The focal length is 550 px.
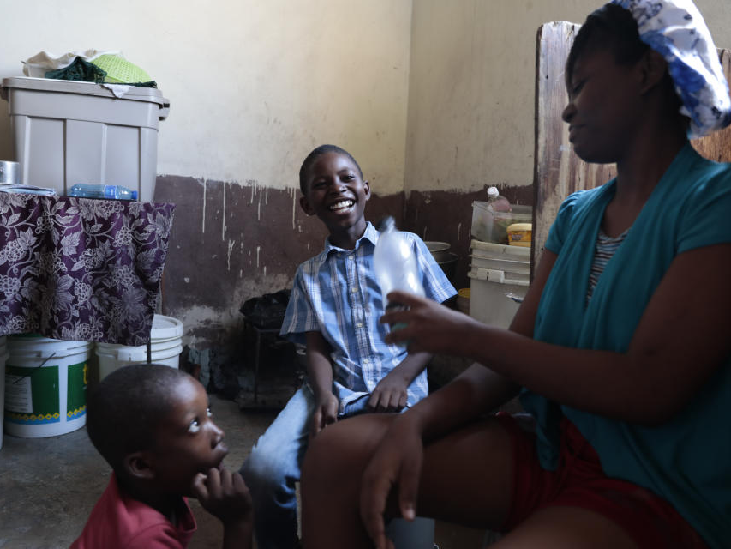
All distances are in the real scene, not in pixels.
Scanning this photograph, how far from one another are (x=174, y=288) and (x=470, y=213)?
184cm

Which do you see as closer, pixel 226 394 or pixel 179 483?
pixel 179 483

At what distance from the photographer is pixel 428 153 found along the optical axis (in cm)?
371

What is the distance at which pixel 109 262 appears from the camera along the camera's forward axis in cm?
226

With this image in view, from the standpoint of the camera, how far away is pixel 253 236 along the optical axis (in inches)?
140

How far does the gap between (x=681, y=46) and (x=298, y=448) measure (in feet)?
3.75

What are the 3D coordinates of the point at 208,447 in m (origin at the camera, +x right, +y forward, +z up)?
(-0.32, 1.13, -0.35)

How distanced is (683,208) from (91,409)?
1086mm

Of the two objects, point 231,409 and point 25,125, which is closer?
point 25,125

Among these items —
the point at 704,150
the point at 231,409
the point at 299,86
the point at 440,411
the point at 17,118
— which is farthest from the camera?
the point at 299,86

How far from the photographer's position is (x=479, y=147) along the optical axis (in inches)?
125

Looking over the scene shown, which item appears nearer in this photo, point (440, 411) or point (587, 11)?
point (440, 411)

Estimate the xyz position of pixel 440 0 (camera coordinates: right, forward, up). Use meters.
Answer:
(0.49, 3.56, 1.76)

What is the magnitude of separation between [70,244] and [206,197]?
1309 mm

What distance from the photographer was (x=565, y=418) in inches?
35.6

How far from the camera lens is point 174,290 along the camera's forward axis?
3377mm

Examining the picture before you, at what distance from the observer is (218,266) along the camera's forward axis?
11.4 feet

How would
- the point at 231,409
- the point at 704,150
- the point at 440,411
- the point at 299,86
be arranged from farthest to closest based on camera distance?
the point at 299,86, the point at 231,409, the point at 704,150, the point at 440,411

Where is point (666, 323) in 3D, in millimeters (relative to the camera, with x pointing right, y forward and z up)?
(381, 700, -62)

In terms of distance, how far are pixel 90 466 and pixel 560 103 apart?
221 cm

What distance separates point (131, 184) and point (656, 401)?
7.90 feet

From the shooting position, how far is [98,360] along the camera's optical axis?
2712mm

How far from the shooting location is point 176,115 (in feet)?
10.8
